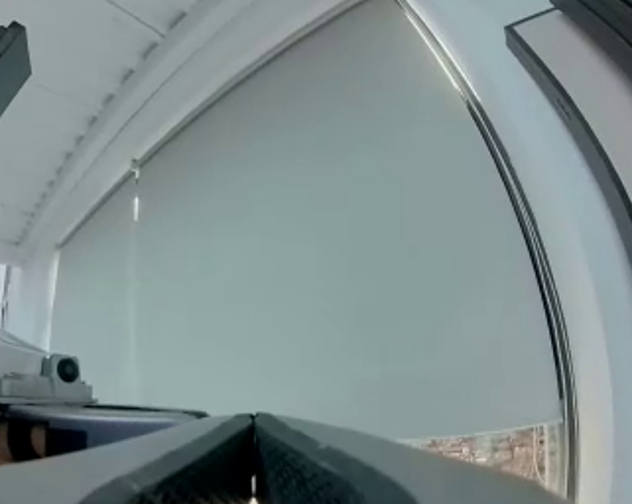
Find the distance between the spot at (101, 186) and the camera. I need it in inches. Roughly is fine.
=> 74 in
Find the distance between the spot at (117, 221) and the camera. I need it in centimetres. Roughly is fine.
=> 181 cm
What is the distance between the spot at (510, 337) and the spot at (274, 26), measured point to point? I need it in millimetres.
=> 1487 mm
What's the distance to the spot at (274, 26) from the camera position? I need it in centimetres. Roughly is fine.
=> 118 cm
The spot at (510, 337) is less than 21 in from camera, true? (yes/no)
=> no
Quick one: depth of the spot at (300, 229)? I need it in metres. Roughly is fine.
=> 1.10 m
